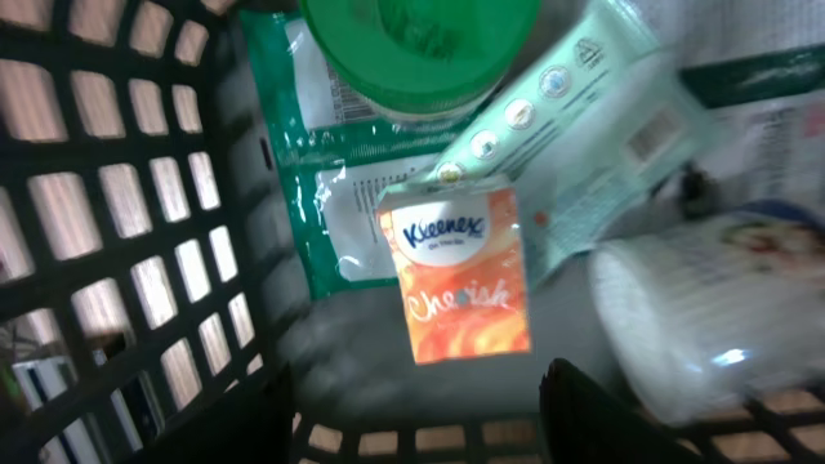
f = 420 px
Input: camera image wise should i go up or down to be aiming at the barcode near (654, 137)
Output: up
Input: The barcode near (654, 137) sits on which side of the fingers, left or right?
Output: right
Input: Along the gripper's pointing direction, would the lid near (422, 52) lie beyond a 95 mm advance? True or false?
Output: false
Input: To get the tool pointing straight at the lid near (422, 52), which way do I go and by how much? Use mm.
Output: right: 2 mm, then up: 66 mm
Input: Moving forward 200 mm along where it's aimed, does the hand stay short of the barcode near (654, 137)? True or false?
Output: false
